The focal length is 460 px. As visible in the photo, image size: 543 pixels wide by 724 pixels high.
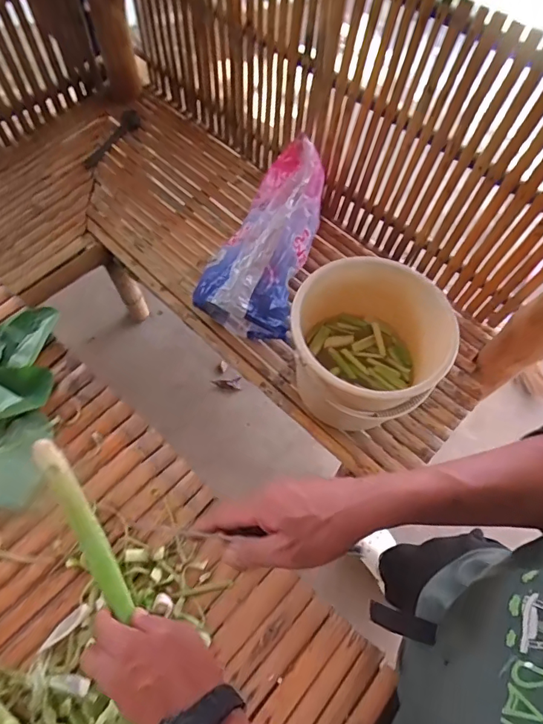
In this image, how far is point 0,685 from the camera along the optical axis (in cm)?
54.5

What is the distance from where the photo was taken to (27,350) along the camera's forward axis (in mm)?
720

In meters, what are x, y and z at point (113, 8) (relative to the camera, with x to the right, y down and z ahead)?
(-0.443, -0.991, 1.296)

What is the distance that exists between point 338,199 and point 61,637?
45.54 inches

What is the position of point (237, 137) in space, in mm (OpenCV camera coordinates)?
(-104, -686, 1414)

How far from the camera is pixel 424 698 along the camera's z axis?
40.4cm

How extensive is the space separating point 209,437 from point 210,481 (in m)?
0.141

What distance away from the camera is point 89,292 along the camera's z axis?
154.0 centimetres

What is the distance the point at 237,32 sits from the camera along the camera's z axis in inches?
45.16

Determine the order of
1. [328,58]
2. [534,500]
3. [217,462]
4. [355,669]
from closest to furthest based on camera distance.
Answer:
[534,500], [355,669], [328,58], [217,462]

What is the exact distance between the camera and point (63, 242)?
127.1cm

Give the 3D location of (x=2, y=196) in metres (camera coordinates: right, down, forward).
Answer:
(-0.787, -0.485, 1.353)

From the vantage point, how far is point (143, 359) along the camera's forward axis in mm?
1592

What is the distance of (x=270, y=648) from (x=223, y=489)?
899 mm

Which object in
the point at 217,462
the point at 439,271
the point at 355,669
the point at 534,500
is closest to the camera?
the point at 534,500

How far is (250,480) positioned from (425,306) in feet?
2.655

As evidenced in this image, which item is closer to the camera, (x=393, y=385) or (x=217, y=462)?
(x=393, y=385)

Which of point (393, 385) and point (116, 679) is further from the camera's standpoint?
point (393, 385)

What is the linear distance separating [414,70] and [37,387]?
908 mm

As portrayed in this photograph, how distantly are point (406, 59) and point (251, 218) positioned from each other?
483 mm

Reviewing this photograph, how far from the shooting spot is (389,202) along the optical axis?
119.0 centimetres

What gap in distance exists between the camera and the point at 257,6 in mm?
1061

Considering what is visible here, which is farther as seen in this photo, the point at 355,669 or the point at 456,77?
the point at 456,77
